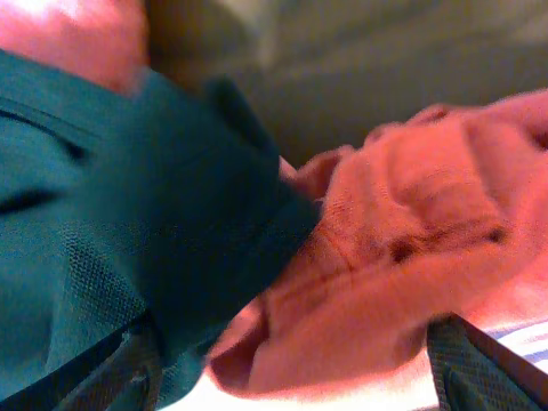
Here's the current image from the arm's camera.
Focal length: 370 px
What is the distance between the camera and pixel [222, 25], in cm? about 16.1 cm
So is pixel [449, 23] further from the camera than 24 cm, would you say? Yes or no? no
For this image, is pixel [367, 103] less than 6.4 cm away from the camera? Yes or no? no
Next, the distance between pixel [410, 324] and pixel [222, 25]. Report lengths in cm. about 14.1 cm
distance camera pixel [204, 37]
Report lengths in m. about 0.164 m
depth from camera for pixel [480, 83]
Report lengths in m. about 0.147 m
